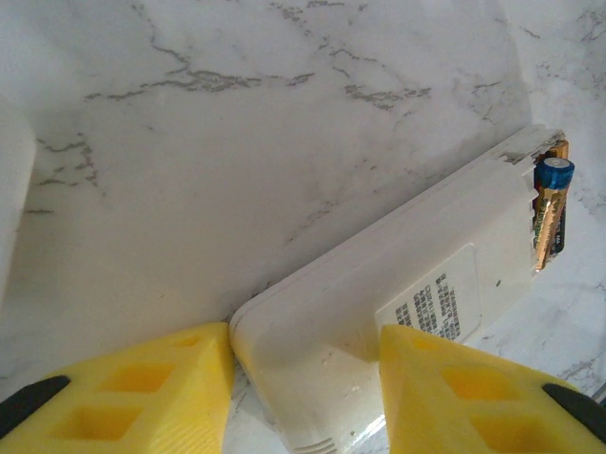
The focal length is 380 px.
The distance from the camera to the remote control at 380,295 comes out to 0.089 meters.
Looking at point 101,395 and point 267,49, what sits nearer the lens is point 101,395.
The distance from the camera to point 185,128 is 0.076 meters.
